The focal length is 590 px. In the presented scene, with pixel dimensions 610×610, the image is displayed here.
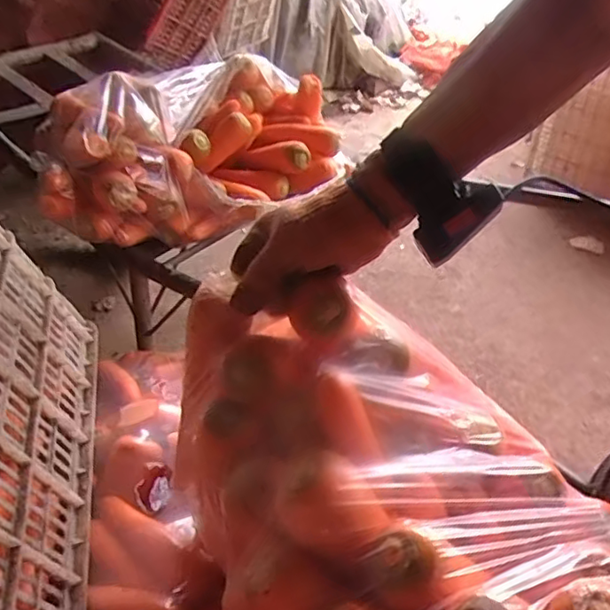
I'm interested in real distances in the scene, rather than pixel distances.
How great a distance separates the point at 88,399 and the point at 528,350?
0.989 m

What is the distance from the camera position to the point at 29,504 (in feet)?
1.799

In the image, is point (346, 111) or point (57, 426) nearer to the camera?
point (57, 426)

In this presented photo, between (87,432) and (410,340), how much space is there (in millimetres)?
412

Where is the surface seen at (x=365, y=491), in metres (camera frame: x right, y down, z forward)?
(0.042, 0.130, 0.412)

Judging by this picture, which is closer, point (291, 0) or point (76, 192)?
point (76, 192)

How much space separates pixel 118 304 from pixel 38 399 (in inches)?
29.89

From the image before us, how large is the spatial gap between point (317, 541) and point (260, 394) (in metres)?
0.123

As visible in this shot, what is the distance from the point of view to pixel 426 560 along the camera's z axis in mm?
384

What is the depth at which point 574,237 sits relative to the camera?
67.82 inches

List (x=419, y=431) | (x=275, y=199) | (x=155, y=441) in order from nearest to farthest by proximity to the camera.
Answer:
(x=419, y=431)
(x=155, y=441)
(x=275, y=199)

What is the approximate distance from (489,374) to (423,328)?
19.0cm

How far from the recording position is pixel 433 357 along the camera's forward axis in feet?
1.700

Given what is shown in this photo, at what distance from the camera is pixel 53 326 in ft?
2.321

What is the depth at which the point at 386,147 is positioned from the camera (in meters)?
0.431

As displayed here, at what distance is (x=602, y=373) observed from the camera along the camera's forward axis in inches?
50.41

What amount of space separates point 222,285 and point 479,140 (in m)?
0.232

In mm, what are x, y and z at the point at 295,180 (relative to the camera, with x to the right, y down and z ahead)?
(-17, -226, 1070)

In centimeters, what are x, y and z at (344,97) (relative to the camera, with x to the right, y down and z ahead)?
(17.6, -92.2, 262.4)

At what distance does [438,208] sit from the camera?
43.5 cm

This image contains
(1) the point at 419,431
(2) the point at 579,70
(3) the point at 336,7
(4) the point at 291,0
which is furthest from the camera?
(3) the point at 336,7

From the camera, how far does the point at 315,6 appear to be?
2366mm
